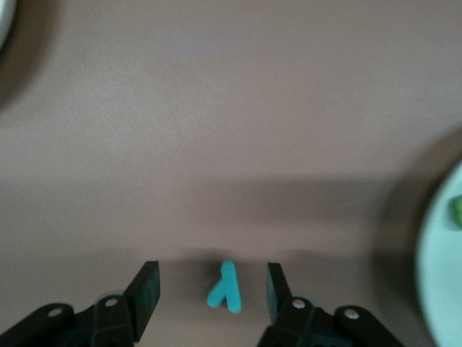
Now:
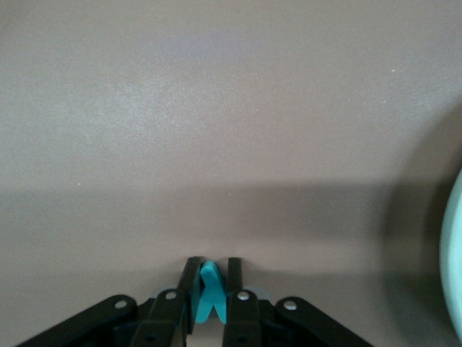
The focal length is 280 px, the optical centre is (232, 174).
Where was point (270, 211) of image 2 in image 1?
[275, 204]
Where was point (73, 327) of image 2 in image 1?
on the gripper
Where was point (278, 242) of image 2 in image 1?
[281, 230]
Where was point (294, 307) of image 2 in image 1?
on the gripper
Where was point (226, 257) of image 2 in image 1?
[237, 242]
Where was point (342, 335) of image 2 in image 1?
on the gripper
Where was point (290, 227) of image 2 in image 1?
[291, 218]
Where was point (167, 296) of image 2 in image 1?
on the gripper
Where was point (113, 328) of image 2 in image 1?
on the gripper
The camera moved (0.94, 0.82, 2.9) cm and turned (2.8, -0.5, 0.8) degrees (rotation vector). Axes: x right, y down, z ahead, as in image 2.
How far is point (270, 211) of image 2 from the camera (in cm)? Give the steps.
Match in image 1: (275, 204)
Lens distortion: small
Without the rotation = (275, 204) rotated by (-2.8, 0.5, -0.8) degrees = (278, 217)
Shift in x = 278 - 270 = 8 px, too small to triangulate
Depth by eye ≈ 15.5 cm
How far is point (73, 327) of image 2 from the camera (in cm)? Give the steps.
Match in image 1: it moves with the camera, so can't triangulate
Depth by eye ≈ 9.8 cm
